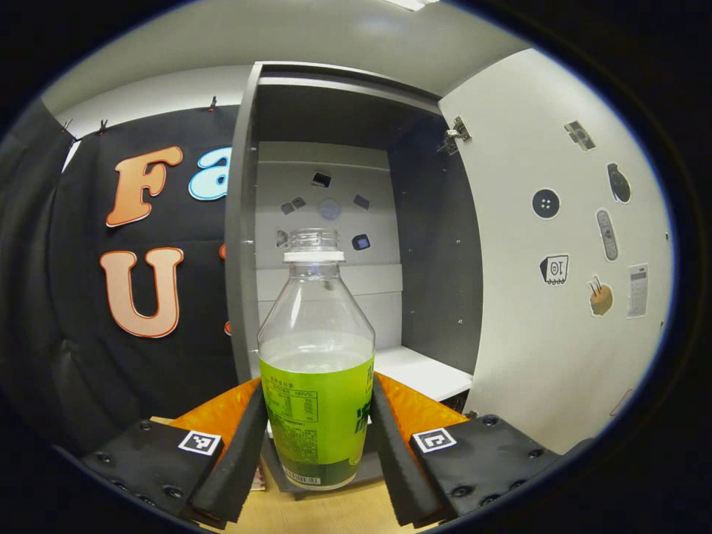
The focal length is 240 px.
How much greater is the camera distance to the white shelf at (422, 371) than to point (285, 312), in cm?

Roughly 30.4 centimetres.

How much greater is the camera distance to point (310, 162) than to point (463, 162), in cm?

Roughly 18.7 centimetres.

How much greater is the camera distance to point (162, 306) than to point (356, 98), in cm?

Roughly 14.9 centimetres.

